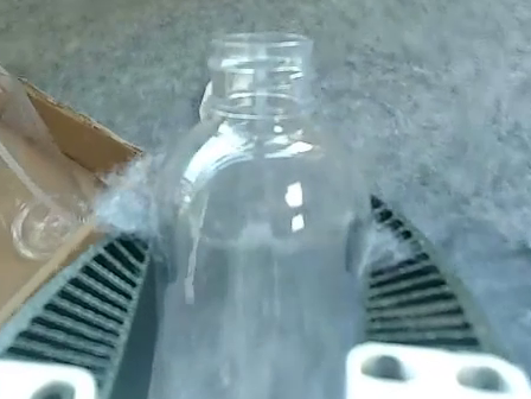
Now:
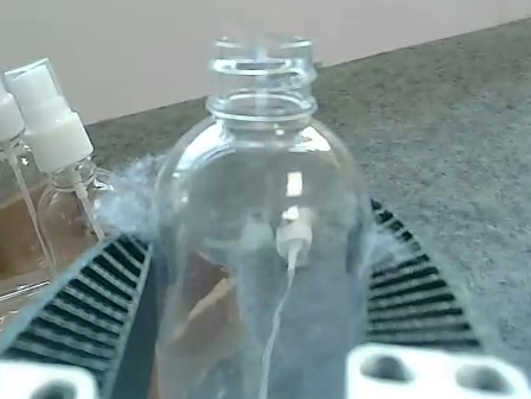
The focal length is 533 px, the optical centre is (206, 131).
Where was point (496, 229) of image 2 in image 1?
[422, 70]
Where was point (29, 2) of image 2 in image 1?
out of view
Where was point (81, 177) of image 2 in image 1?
out of view
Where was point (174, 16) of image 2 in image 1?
out of view
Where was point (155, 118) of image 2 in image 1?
out of view
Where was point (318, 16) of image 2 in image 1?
out of view
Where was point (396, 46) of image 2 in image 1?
out of view
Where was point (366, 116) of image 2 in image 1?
out of view
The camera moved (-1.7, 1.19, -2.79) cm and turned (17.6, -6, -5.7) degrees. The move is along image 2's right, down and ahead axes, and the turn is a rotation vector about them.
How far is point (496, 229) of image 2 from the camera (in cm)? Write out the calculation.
Same point in image 1: (422, 70)
Lens distortion: small
Without the rotation = (422, 70) rotated by (-17.6, 6, 5.7) degrees = (492, 263)
Disparity in y = 263 - 229 = 34 px
Pixels from centre = 263 - 131 = 132 px
Depth = (focal length × move down - pixels from centre × move ahead) / disparity = (533 × 1.19 - 132 × (-2.79)) / 34 = (634.27 - (-368.28)) / 34 = 1002.55 / 34 = 29.5 cm
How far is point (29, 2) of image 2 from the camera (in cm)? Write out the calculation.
Same point in image 1: out of view, so can't triangulate
Depth ≈ 42.1 cm
